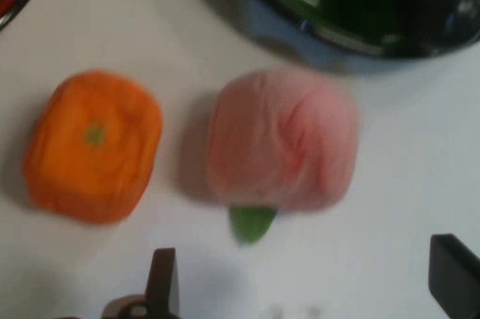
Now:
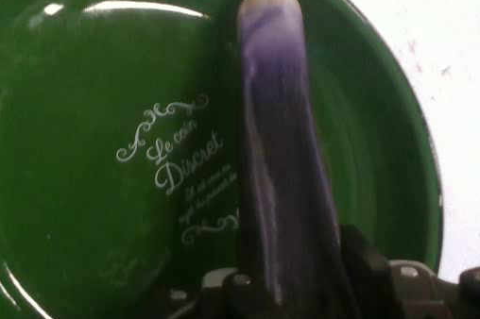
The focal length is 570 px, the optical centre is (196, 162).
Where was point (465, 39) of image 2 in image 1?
out of view
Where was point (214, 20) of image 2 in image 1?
out of view
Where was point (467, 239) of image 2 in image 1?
out of view
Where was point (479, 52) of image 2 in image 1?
out of view
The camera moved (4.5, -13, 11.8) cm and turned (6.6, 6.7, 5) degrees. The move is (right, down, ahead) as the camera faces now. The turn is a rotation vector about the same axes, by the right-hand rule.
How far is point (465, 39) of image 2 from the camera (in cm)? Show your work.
Match in image 1: out of view, so can't triangulate
Depth by eye ≈ 34.8 cm
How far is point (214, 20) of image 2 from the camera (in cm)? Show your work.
Match in image 1: out of view, so can't triangulate
Depth by eye ≈ 27.9 cm
